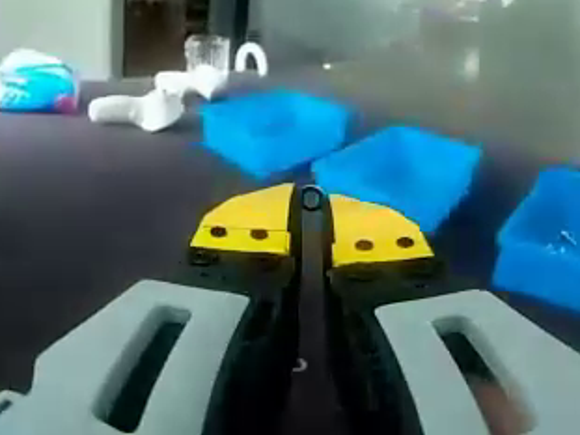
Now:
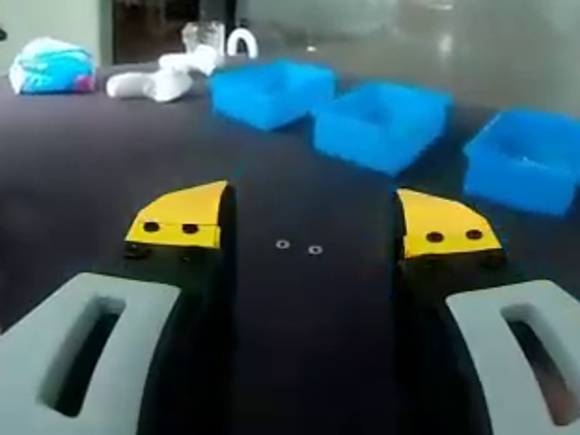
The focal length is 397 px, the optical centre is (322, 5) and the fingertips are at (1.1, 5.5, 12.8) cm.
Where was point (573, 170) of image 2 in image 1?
out of view
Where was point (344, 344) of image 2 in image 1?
out of view
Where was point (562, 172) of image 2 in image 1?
out of view
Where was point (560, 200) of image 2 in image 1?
out of view
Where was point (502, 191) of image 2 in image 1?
[537, 285]
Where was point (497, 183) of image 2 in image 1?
[532, 276]
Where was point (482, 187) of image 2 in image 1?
[514, 279]
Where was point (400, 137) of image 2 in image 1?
[417, 197]
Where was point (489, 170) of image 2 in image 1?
[525, 261]
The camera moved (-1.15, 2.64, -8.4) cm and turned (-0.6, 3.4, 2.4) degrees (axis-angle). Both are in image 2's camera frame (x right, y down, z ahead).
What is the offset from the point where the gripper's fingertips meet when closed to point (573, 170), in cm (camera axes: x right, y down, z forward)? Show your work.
In image 1: out of view, so can't triangulate
Estimated depth ≈ 26.9 cm
Right of the camera ≈ 21.6 cm
Down from the camera ≈ 14.2 cm
Offset = (right, down, depth) − fingertips = (21.6, 14.2, 26.9) − (1.1, 5.5, 12.8) = (20.5, 8.7, 14.1) cm
Between the fingers? no
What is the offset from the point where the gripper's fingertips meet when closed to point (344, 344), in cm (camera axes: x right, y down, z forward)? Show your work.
In image 1: out of view, so can't triangulate
Estimated depth ≈ 16.0 cm
Right of the camera ≈ 1.2 cm
Down from the camera ≈ 18.9 cm
Offset = (right, down, depth) − fingertips = (1.2, 18.9, 16.0) − (1.1, 5.5, 12.8) = (0.1, 13.4, 3.2) cm
Between the fingers? no
